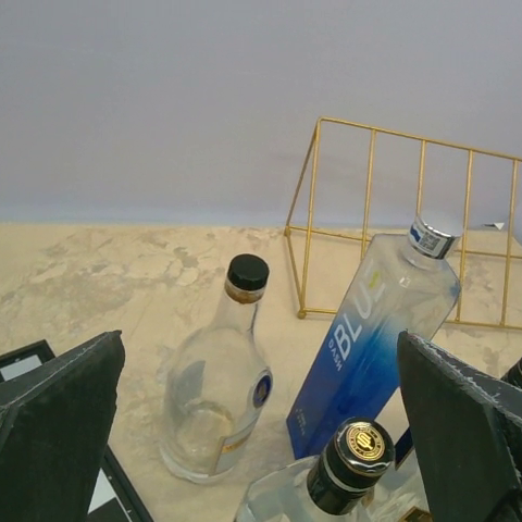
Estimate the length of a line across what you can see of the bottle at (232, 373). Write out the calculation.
True span: about 8.4 cm
Edge pixels: (178, 348), (270, 391)
Span in pixels = sqrt((270 - 178)^2 + (391 - 348)^2) = 102 px
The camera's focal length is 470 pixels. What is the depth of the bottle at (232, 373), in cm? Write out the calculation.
Distance = focal length * true span / span in pixels = 470 * 8.4 / 102 = 38.7 cm
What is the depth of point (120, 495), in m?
0.41
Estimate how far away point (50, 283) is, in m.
0.59
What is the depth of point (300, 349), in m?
0.61
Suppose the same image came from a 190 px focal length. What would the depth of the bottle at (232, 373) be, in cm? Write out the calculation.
Distance = focal length * true span / span in pixels = 190 * 8.4 / 102 = 15.6 cm
